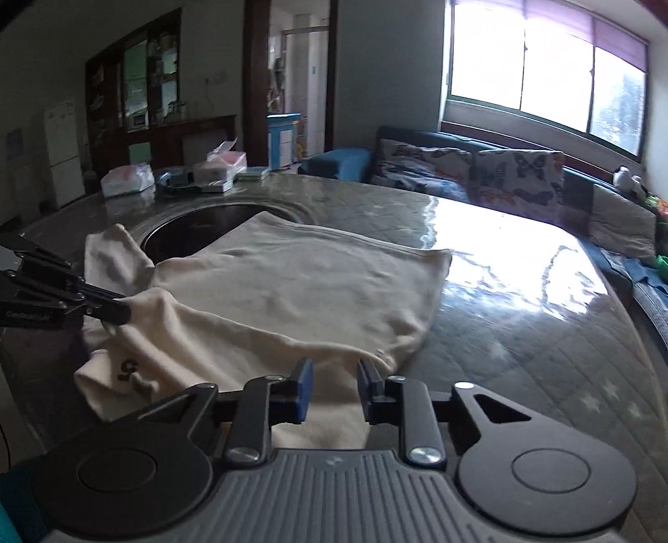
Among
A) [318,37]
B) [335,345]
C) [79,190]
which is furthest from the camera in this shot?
[318,37]

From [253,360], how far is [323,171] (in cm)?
139.6

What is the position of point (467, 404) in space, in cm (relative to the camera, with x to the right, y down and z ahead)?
(3.6, 3.1, 7.3)

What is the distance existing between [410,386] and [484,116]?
9.070 feet

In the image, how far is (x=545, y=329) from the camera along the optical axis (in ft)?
0.841

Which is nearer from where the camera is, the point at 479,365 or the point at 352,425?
the point at 352,425

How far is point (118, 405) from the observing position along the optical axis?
163 millimetres

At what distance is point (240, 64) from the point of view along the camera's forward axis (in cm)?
204.5

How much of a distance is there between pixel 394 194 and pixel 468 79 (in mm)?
2466

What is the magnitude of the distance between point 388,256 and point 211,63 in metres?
2.929

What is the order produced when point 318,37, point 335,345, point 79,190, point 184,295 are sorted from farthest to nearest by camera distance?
point 318,37 → point 79,190 → point 184,295 → point 335,345

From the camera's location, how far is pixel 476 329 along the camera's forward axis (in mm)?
258

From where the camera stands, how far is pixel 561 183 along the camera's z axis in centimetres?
146.1

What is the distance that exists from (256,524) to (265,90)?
2954 mm

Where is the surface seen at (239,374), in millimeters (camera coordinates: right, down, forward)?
(-64, 58, 200)

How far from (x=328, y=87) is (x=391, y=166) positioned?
869 mm

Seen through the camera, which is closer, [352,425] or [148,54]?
[352,425]

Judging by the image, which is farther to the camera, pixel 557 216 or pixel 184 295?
pixel 557 216

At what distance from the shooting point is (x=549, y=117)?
1.927m

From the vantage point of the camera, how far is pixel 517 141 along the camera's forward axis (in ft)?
5.984

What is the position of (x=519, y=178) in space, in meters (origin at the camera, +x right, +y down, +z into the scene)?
(1.125, -0.672, 1.550)

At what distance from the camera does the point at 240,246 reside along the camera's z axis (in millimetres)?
375

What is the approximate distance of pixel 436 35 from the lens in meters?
1.485
